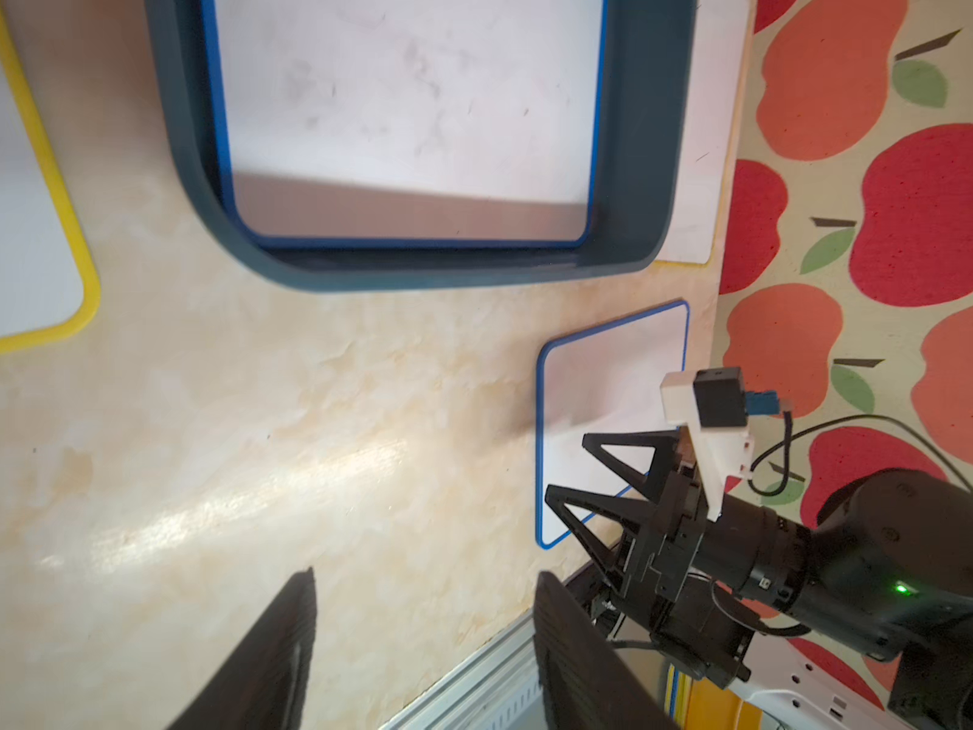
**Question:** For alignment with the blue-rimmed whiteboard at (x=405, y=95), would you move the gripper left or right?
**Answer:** left

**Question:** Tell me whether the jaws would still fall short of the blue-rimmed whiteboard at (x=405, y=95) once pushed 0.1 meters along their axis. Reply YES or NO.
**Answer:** YES

